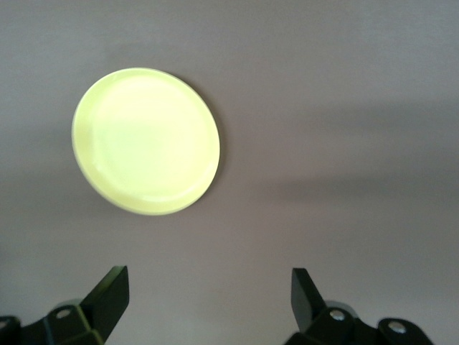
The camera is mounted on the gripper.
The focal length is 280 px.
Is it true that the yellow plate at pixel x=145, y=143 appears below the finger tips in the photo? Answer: No.
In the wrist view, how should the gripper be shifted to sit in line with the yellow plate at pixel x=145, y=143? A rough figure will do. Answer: 10 centimeters left, then 8 centimeters up.
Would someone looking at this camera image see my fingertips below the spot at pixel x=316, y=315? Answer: No.
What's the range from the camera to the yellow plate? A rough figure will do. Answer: Approximately 36 centimeters.
